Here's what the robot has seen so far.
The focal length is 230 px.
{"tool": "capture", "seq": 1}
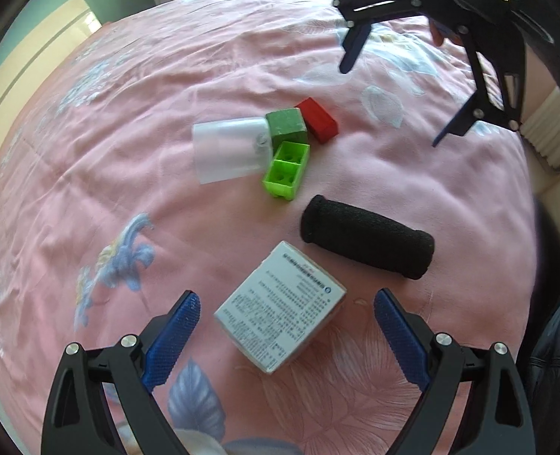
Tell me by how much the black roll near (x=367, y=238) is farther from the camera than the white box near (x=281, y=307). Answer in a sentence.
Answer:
Behind the white box near (x=281, y=307), at a greater camera distance, sits the black roll near (x=367, y=238), by 2.4 cm.
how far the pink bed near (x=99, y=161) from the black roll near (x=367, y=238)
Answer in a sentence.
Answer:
The vector from the pink bed near (x=99, y=161) to the black roll near (x=367, y=238) has a length of 29.5 cm.
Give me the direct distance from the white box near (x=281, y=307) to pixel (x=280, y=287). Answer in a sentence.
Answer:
The estimated distance from pixel (x=280, y=287) to the white box near (x=281, y=307) is 1.1 cm.
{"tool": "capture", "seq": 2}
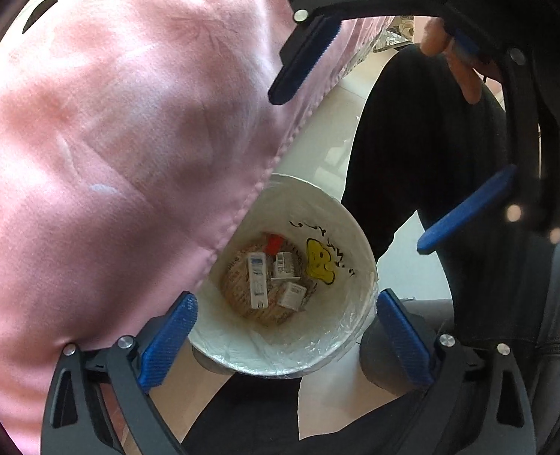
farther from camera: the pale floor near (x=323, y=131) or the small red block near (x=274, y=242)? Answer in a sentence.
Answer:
Comparing the small red block near (x=274, y=242) and the pale floor near (x=323, y=131), the more distant object is the pale floor.
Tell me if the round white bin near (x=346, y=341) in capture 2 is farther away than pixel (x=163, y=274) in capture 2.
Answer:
Yes.
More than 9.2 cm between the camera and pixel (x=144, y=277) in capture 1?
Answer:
Yes.
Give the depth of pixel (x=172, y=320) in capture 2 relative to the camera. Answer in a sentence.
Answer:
From the lens, pixel (x=172, y=320) in capture 2 is about 8.5 cm away.
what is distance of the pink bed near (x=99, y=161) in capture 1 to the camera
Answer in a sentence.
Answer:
Seen from the camera, the pink bed near (x=99, y=161) in capture 1 lies at a depth of 20.6 cm.
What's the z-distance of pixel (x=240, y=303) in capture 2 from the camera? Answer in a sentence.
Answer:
Relative to the camera, pixel (x=240, y=303) in capture 2 sits at a depth of 49.2 cm.
